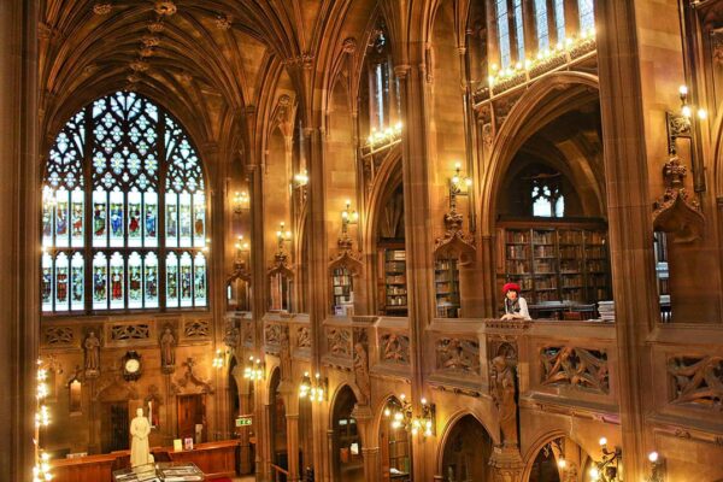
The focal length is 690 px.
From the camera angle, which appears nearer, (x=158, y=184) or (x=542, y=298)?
(x=542, y=298)

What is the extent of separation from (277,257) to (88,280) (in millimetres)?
8090

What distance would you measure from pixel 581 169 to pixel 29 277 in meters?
16.2

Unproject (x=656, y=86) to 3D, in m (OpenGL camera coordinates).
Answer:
(3.79, 1.99, -8.92)

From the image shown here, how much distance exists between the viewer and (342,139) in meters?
18.8

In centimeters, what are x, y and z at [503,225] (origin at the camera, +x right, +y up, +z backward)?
(333, 35, -1630)

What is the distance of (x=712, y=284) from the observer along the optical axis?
967 centimetres

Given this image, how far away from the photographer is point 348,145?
18.8 metres

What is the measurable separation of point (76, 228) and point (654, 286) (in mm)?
22718

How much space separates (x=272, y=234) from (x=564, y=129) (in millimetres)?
9957

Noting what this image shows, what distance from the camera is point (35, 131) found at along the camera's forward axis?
858cm

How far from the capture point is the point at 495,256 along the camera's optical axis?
1477 cm

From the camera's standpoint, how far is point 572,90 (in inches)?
528

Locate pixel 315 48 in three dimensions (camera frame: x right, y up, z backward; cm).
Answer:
(-120, 496, -1789)

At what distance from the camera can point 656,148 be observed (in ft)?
28.9

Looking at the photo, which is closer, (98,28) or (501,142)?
(501,142)

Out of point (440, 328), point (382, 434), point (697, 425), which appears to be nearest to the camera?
point (697, 425)

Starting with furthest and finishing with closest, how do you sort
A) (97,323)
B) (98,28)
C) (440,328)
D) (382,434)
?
(97,323) → (98,28) → (382,434) → (440,328)

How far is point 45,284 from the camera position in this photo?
83.2ft

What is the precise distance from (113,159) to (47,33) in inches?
451

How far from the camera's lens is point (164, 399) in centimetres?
2612

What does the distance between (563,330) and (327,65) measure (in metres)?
10.8
